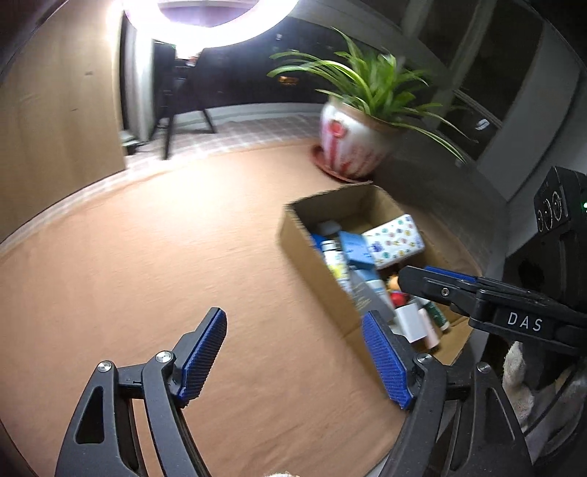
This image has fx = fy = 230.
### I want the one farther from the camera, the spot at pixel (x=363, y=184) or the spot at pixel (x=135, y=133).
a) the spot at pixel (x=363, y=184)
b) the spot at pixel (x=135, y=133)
b

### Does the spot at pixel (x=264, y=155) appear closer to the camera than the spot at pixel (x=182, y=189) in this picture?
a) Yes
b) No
b

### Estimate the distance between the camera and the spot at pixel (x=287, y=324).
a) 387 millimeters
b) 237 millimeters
b

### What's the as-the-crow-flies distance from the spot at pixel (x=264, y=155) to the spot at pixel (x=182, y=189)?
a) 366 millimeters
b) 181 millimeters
b

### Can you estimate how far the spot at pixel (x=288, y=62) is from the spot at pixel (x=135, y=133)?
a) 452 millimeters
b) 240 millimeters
a

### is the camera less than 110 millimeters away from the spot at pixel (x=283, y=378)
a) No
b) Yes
a

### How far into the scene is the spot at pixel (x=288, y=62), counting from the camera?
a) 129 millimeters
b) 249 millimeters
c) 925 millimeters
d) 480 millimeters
d

